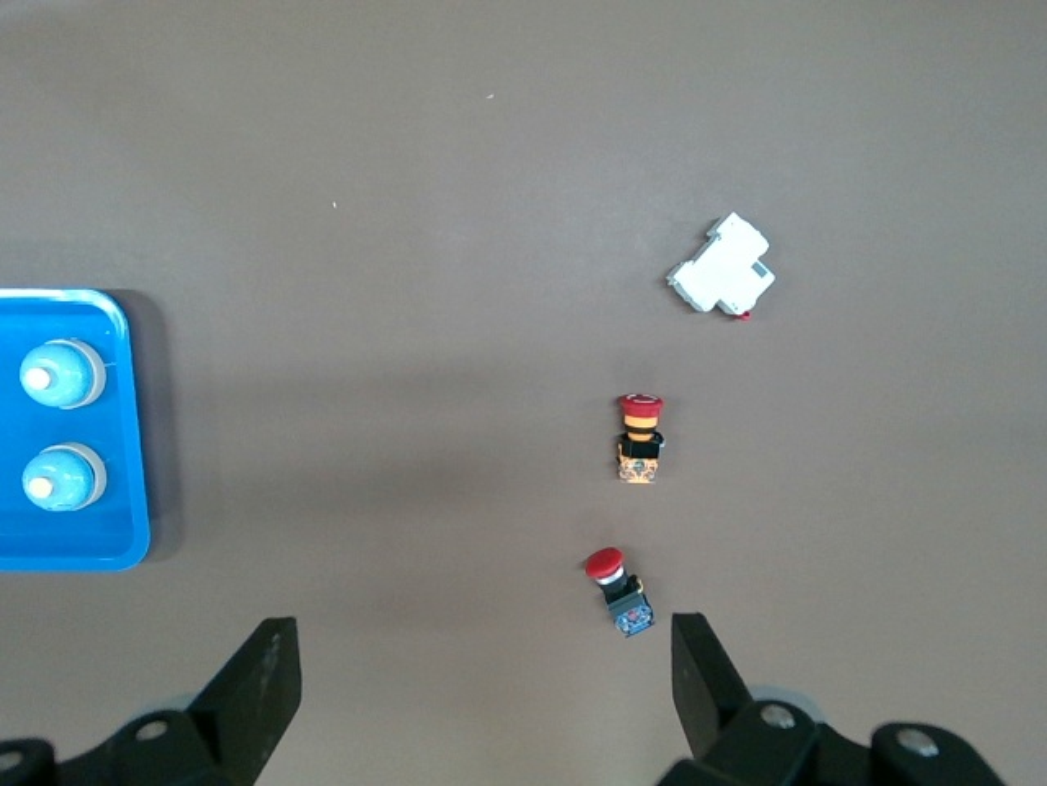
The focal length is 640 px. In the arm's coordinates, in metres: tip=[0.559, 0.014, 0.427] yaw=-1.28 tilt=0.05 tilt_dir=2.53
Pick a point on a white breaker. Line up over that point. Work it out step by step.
White breaker: at (723, 266)
Going straight down, the gripper lands at: (529, 391)
Gap right in the picture ≈ 0.166 m
Gap up in the picture ≈ 0.110 m
Picture right, in the arm's axes = (cos(yaw), sin(yaw)) = (cos(-1.28), sin(-1.28)) = (0.287, -0.958)
Picture up, in the arm's axes = (-sin(yaw), cos(yaw)) = (0.958, 0.287)
Move = gap right × picture right + gap up × picture up = 0.166 × (0.287, -0.958) + 0.110 × (0.958, 0.287) = (0.153, -0.127) m
Target = tip + move = (0.559, 0.014) + (0.153, -0.127) = (0.712, -0.113) m
Length of the move = √(0.153² + (-0.127)²) = 0.199 m
Lined up before the move (within 0.02 m)? 0.199 ≥ 0.02, so no
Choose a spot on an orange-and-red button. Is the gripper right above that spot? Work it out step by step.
Orange-and-red button: at (642, 438)
Going straight down, the gripper lands at: (529, 391)
Gap right in the picture ≈ 0.101 m
Gap up in the picture ≈ -0.040 m
Picture right, in the arm's axes = (cos(yaw), sin(yaw)) = (cos(-1.28), sin(-1.28)) = (0.287, -0.958)
Picture up, in the arm's axes = (-sin(yaw), cos(yaw)) = (0.958, 0.287)
Move = gap right × picture right + gap up × picture up = 0.101 × (0.287, -0.958) + (-0.040) × (0.958, 0.287) = (-0.009, -0.108) m
Target = tip + move = (0.559, 0.014) + (-0.009, -0.108) = (0.550, -0.094) m
Length of the move = √((-0.009)² + (-0.108)²) = 0.108 m
Lined up (within 0.02 m)? 0.108 ≥ 0.02, so no
